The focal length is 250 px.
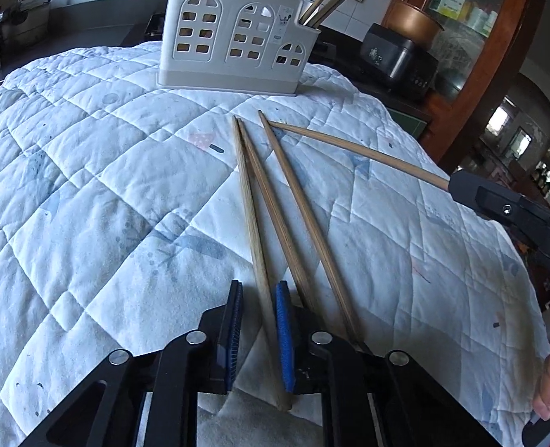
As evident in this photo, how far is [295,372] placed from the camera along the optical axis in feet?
0.220

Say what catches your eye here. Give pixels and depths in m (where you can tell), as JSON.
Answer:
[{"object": "wooden cabinet", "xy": [475, 19]}, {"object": "white utensil holder", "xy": [236, 52], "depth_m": 0.246}, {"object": "white quilted cloth", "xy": [71, 172], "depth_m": 0.135}]

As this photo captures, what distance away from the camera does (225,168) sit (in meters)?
0.184

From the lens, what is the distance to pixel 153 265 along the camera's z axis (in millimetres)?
119

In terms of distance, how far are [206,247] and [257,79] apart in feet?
0.811

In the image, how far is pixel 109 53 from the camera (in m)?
0.301

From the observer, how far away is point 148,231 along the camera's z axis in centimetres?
13.1

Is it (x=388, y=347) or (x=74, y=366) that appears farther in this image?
(x=388, y=347)

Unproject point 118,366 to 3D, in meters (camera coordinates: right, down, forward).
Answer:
(-0.045, 0.042, 0.055)

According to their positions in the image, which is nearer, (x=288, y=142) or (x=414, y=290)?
(x=414, y=290)

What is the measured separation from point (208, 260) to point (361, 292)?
9.5 centimetres

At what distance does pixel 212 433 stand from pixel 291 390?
1.95 inches

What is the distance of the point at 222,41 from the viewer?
8.95 inches

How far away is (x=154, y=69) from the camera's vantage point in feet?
0.917

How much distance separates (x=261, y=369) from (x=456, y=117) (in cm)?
113.0

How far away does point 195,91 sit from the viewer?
0.257 meters

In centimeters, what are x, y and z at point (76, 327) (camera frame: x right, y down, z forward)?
(-9.1, 4.9, 8.4)

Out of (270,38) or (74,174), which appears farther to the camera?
(270,38)
